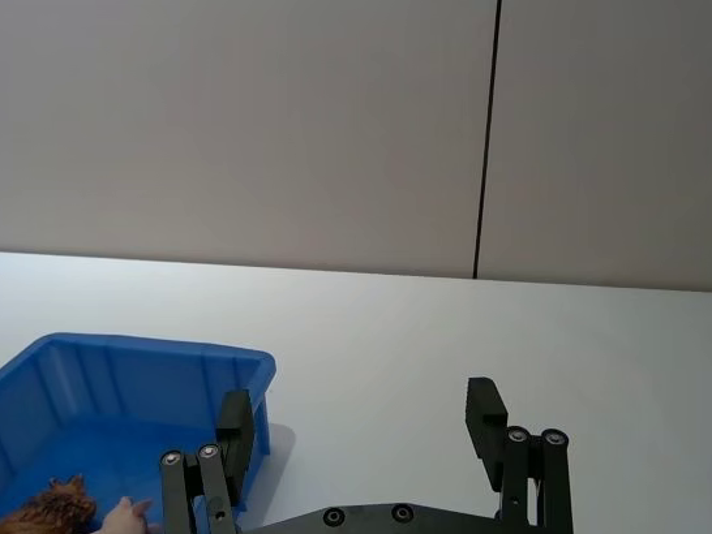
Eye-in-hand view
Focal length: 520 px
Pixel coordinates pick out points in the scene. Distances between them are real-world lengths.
distance from point (x=144, y=377) to point (x=214, y=229): 0.280 meters
sensor-to-blue box near (x=166, y=349) distance: 0.350 meters
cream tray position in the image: Cream tray not visible
pixel of the plain grey wall: (x=191, y=99)
dist the white table near (x=543, y=334) to point (x=698, y=498): 0.184 meters
